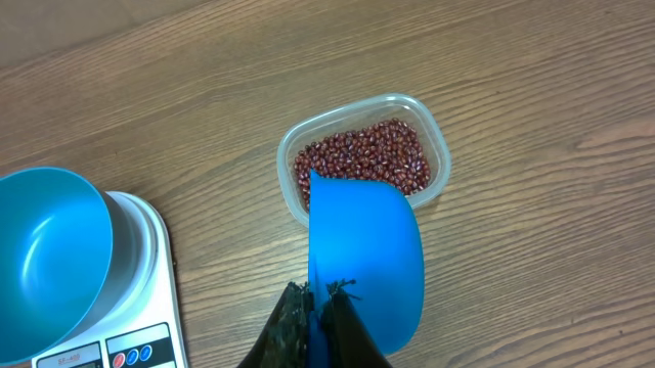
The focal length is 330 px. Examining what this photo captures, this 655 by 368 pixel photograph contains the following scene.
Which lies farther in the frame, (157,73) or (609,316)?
(157,73)

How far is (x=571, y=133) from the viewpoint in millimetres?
378

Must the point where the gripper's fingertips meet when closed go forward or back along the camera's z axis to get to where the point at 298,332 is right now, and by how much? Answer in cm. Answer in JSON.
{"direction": "back", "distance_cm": 3.0}

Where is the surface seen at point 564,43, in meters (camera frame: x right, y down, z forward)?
(0.301, -0.174, 0.412)

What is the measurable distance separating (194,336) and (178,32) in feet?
1.33

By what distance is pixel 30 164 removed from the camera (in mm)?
433

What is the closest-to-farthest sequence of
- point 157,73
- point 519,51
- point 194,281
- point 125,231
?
point 125,231 → point 194,281 → point 519,51 → point 157,73

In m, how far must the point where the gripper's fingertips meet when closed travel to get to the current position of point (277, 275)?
0.28

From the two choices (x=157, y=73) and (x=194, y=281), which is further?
(x=157, y=73)

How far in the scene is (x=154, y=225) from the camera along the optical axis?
368 mm

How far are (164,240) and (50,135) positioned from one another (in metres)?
0.24

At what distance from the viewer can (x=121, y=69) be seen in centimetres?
46.5

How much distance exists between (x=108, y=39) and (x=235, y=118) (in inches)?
9.73

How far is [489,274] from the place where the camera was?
13.48 inches

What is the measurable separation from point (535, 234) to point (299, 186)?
0.26 m

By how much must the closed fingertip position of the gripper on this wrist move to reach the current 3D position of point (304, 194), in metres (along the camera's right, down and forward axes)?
(-0.020, -0.022, 0.246)

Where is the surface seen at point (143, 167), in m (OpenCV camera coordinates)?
(-0.228, -0.019, 0.416)

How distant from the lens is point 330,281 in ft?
0.26

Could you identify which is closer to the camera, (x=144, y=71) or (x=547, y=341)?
(x=547, y=341)

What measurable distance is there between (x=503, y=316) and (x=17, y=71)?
0.71 metres

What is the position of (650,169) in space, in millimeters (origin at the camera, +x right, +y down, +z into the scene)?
(354, -14, 357)

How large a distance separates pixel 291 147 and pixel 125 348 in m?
0.27

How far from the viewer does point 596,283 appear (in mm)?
330

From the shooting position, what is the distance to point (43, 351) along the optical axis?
0.869 feet

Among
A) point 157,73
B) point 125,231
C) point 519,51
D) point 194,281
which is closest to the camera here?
point 125,231

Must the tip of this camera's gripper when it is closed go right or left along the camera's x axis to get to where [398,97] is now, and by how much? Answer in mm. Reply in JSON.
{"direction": "right", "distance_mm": 74}

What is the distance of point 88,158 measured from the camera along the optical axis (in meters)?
0.43
